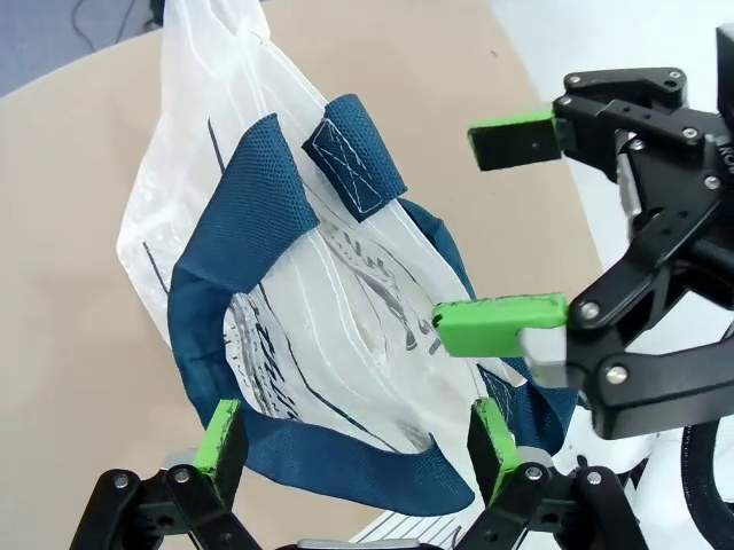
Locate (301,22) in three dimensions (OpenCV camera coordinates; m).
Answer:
(-0.089, -0.332, 0.418)

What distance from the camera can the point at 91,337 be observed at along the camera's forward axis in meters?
0.311

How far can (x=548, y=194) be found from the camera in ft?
2.097

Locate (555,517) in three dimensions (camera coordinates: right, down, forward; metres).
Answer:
(0.048, 0.058, 0.091)

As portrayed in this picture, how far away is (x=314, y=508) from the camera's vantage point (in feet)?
1.364

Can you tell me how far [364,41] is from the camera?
46.4cm

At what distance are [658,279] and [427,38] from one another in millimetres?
569

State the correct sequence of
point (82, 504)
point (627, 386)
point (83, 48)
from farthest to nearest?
point (83, 48) > point (82, 504) > point (627, 386)

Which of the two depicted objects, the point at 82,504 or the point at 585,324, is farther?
the point at 82,504

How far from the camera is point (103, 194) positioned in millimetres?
317

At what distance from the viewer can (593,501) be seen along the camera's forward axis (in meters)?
0.083

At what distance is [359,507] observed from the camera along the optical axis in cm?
44.4

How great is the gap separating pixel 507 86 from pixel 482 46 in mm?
80

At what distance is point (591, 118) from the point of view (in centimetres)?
13.4

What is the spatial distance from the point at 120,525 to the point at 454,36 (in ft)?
2.264

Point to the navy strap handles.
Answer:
(267,202)

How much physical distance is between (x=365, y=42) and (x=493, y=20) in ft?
1.050
